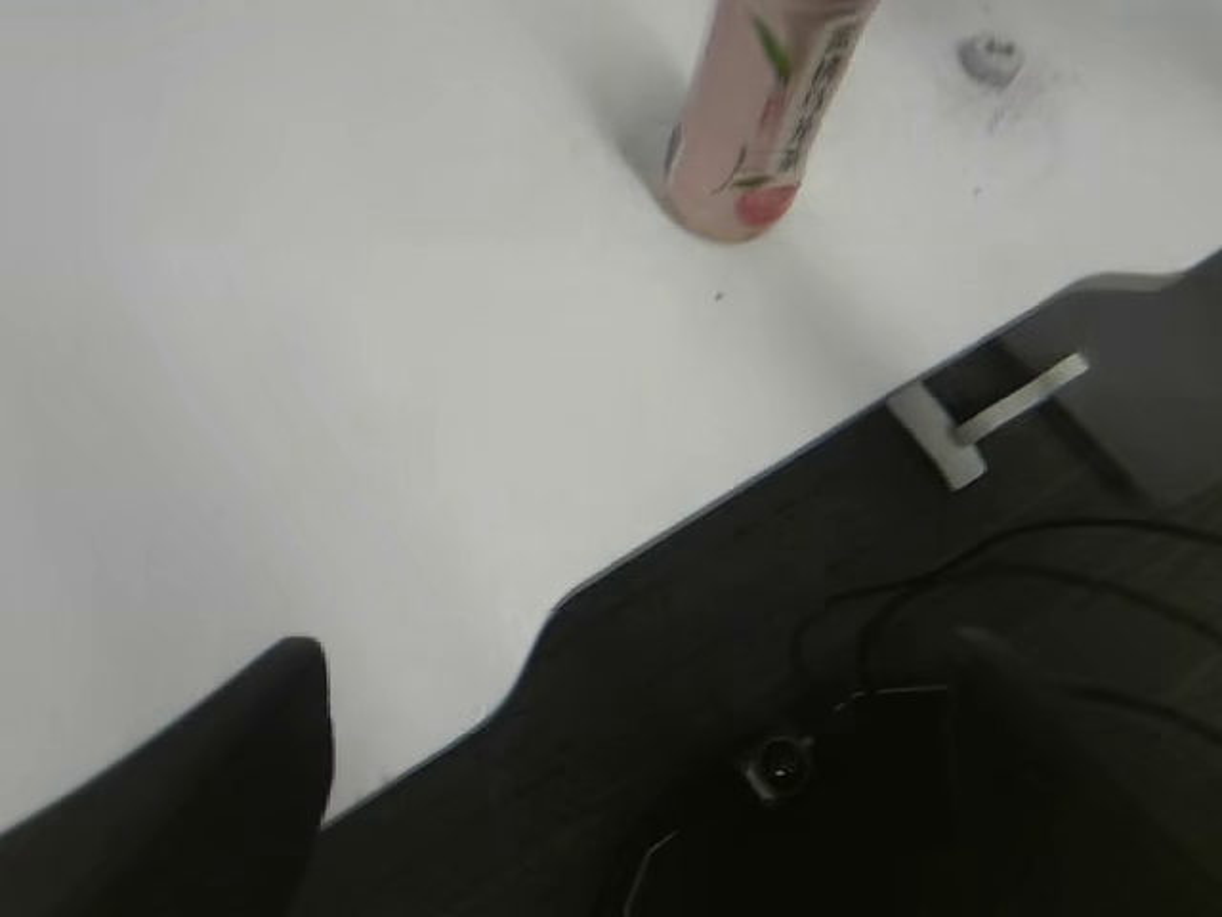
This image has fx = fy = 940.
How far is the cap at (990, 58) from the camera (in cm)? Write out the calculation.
Actual size: about 3.4 cm
Opposite edges: (961, 44), (1016, 71)
Size in pixels = sqrt((1016 - 961)^2 + (71 - 44)^2) = 61 px
Depth = focal length * actual size / size in pixels = 940 * 3.4 / 61 = 52.4 cm
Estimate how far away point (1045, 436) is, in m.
1.443
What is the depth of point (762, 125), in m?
0.383
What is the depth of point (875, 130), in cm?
49.9
